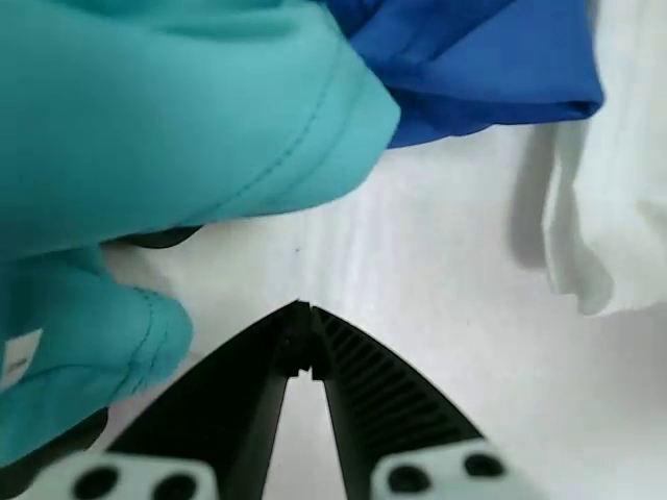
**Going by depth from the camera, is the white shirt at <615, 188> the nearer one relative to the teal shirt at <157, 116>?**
No

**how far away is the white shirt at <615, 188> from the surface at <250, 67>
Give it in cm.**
Best guess: 12.3 cm.

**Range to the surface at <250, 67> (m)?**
Maybe 0.072 m.

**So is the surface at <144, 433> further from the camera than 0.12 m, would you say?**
No

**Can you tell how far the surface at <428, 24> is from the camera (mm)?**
Looks like 106 mm.

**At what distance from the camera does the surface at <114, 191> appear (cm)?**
7.4 cm, roughly.

